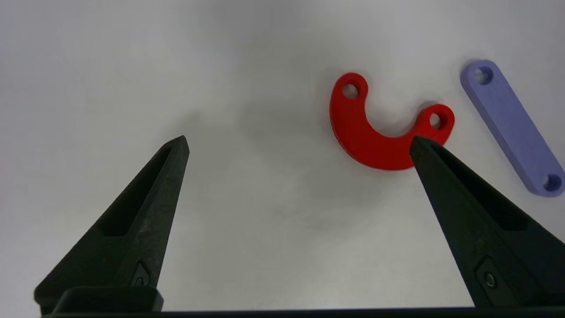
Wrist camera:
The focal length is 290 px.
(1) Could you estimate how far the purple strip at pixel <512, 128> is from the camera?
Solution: 0.154m
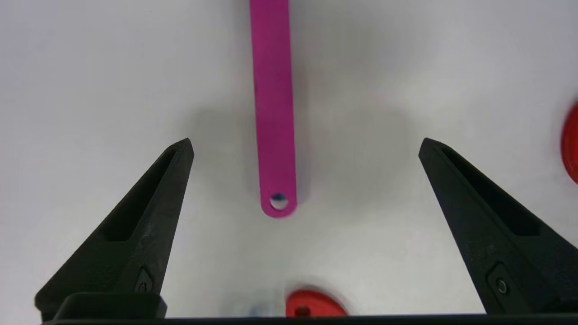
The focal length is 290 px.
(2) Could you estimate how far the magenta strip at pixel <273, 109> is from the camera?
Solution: 0.151m
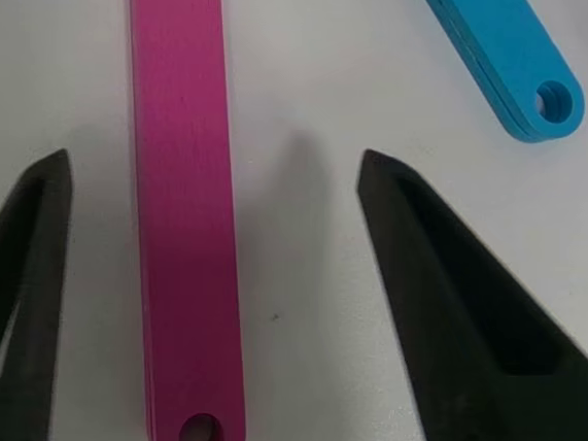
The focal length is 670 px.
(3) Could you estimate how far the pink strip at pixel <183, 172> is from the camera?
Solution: 0.131m
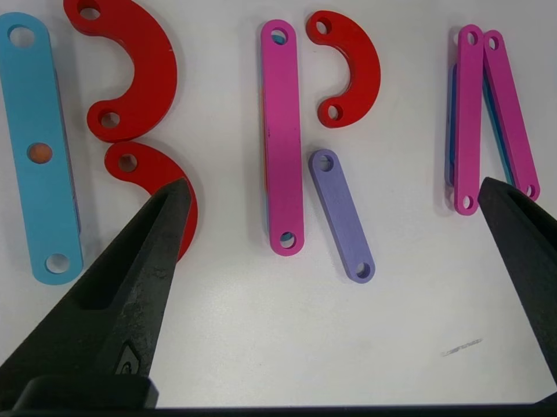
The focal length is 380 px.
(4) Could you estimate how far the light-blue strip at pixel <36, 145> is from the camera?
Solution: 0.176m
